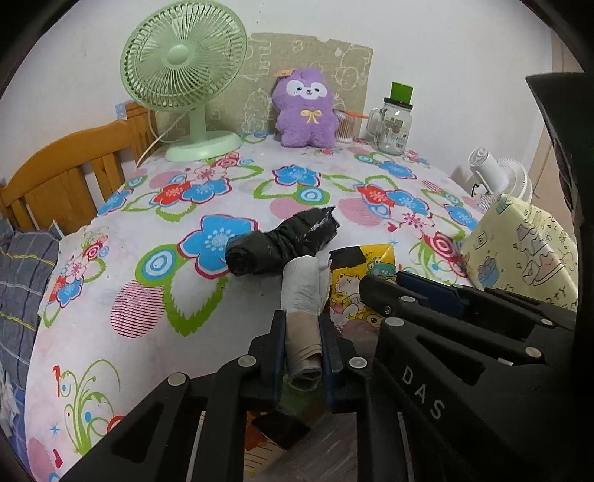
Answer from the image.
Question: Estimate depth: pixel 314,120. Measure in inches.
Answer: about 16.1 in

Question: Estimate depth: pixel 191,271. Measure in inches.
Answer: about 7.4 in

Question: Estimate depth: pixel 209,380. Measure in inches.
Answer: about 2.7 in

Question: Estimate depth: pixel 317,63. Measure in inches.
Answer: about 16.3 in

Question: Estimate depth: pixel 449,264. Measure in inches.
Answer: about 8.6 in

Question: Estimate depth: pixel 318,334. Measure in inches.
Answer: about 4.0 in

